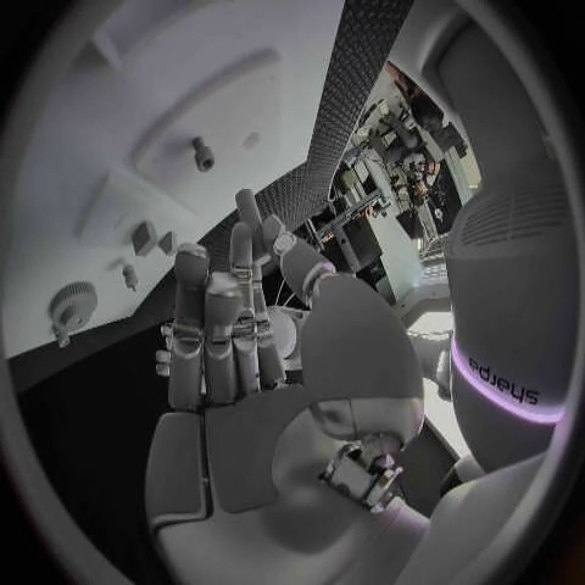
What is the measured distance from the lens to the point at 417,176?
1697mm

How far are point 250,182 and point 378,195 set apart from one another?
1.271m

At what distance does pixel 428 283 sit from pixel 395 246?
1.076 meters

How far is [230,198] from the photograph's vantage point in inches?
7.42

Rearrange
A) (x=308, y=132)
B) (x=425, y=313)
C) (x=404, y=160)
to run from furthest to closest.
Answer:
(x=425, y=313), (x=404, y=160), (x=308, y=132)

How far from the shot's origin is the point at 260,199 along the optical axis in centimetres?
24.9

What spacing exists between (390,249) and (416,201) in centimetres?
153.4

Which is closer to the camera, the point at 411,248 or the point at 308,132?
the point at 308,132

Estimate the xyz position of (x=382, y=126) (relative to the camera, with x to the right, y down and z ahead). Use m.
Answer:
(1.278, -1.814, 1.580)

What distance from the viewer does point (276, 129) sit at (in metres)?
0.130

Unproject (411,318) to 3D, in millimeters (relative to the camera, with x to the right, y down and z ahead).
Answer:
(2452, 422, 2715)

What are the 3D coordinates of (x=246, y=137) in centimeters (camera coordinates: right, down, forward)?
(-3.6, -10.8, 11.6)

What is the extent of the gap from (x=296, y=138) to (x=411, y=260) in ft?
13.996

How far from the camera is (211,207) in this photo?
0.577 feet

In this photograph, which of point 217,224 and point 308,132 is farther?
point 217,224

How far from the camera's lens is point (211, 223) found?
0.208m

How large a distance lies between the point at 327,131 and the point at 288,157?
6.7 cm

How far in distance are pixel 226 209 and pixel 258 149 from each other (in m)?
0.088

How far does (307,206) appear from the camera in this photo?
46.5 centimetres

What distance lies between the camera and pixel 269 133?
0.426ft

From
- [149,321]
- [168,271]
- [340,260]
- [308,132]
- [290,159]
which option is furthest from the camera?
[340,260]

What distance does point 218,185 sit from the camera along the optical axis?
0.150 meters

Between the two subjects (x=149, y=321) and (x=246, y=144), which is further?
(x=149, y=321)
